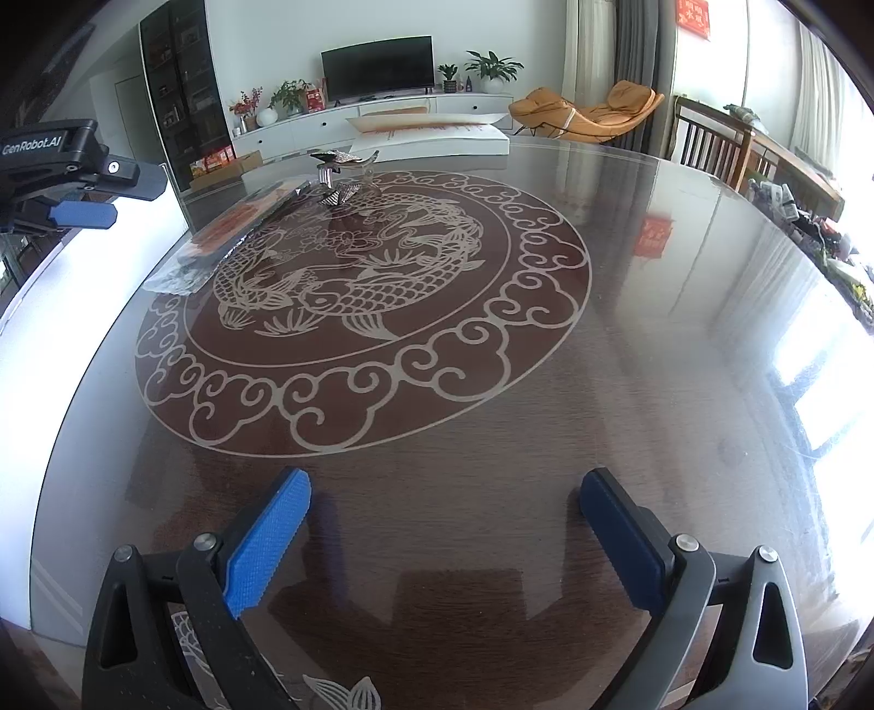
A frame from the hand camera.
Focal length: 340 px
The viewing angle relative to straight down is 41 degrees.
